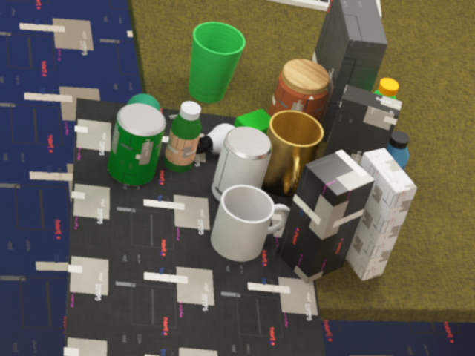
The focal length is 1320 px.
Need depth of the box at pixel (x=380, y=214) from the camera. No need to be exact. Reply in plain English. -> 1.9 m, roughly.
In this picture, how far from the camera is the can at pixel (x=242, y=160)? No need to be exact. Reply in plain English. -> 2.0 m or so.
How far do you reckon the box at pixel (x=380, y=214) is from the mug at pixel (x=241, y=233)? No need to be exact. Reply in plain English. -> My estimate is 0.2 m.
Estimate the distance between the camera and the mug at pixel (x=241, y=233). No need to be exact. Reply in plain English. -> The mug at pixel (x=241, y=233) sits about 1.9 m away.
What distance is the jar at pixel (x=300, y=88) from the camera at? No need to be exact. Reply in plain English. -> It's 2.1 m away.
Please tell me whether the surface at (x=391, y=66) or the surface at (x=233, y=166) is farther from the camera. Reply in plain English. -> It would be the surface at (x=391, y=66).
